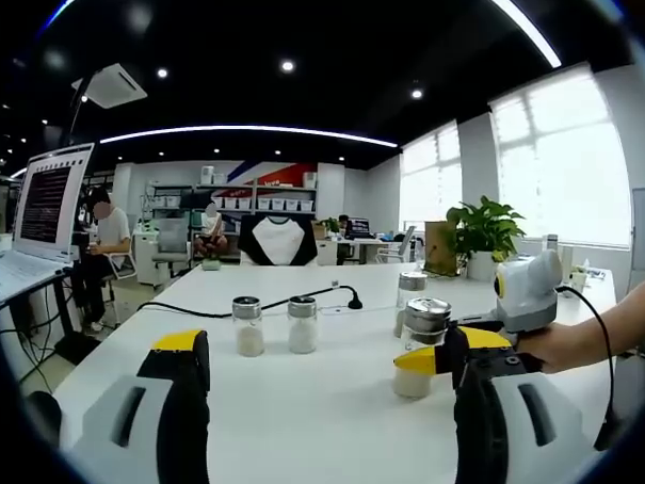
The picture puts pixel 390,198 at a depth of 445 cm.
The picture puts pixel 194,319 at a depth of 40 cm.
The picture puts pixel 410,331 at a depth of 22 cm.
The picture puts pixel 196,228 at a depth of 341 cm.
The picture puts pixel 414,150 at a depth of 364 cm.
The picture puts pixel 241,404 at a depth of 19 cm.
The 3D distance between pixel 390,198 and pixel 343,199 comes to 128 cm.
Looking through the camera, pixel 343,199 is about 535 cm away.
